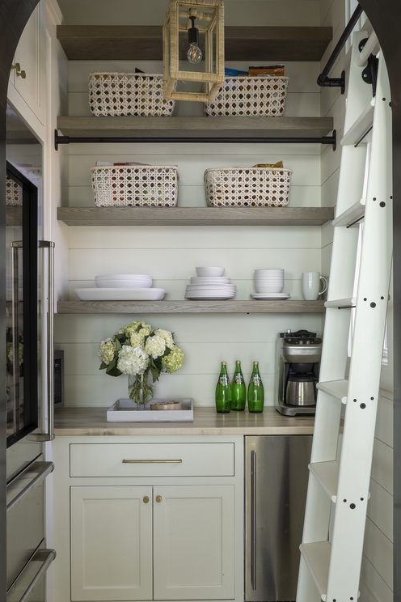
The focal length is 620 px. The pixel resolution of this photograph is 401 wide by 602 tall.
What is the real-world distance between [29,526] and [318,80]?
84.6 inches

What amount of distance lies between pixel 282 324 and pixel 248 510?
0.97m

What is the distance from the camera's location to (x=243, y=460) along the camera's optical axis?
275 cm

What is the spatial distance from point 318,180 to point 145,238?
3.19ft

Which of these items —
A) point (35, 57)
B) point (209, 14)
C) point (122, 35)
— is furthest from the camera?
point (122, 35)

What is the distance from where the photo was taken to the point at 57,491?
272 cm

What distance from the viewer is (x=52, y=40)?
2817mm

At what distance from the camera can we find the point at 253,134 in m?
3.02

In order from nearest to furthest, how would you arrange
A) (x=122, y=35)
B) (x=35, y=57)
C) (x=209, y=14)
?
(x=209, y=14), (x=35, y=57), (x=122, y=35)

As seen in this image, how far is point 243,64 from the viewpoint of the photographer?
324cm

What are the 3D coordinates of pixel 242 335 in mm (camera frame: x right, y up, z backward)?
(218, -179, -3254)

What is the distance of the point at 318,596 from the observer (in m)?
2.10

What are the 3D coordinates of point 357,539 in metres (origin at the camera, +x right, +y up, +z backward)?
(0.44, -0.66, -1.74)

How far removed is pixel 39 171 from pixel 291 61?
5.05 feet

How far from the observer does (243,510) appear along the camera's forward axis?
275 centimetres

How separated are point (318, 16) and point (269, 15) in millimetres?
259

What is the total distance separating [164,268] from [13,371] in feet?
4.21

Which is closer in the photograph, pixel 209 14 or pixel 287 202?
pixel 209 14

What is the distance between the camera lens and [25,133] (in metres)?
2.24

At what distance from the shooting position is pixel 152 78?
113 inches

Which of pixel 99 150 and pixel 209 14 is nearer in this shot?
pixel 209 14

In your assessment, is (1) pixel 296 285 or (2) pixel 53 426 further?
(1) pixel 296 285

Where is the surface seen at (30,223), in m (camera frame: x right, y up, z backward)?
(-0.66, 0.30, -2.38)
